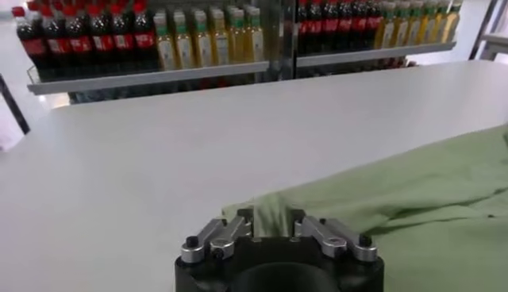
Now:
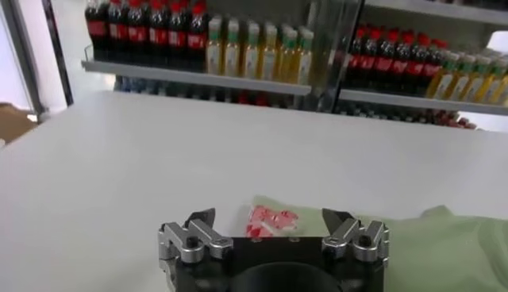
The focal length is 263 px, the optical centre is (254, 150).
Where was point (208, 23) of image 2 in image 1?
[153, 19]
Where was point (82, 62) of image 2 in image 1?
[29, 86]
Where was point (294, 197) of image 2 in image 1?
[278, 159]
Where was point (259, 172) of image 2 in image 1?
[242, 146]
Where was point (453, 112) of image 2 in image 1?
[401, 58]
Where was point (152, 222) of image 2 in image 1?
[157, 211]
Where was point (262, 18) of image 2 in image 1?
[206, 4]
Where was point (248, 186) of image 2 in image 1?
[235, 159]
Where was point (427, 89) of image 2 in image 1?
[374, 40]
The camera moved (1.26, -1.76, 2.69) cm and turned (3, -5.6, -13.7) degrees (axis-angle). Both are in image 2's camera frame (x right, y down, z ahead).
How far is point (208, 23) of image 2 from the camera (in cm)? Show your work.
Match in image 1: (153, 19)
Lens distortion: small
Corrected for the turn = (153, 19) rotated by (-3, 5.6, 13.7) degrees = (214, 23)
Shift in x = 214 − 208 = 6 px, too small to triangulate
Depth ≈ 96.5 cm
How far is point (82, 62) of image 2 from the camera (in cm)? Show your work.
Match in image 1: (29, 86)
Lens distortion: small
Corrected for the turn = (29, 86) rotated by (-3, 5.6, 13.7) degrees = (91, 60)
Shift in x = 91 − 82 = 9 px, too small to triangulate
Depth ≈ 97.4 cm
